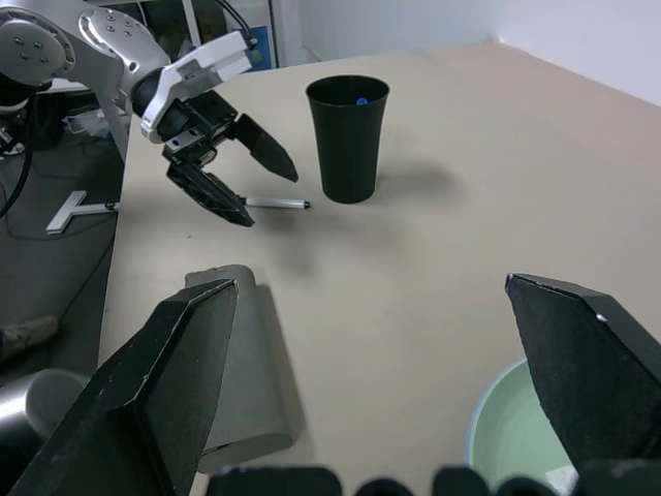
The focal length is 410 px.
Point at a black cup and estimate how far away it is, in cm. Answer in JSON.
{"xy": [349, 136], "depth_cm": 37.7}
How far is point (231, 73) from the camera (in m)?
0.302
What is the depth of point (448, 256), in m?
0.357
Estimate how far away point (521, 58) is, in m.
0.764
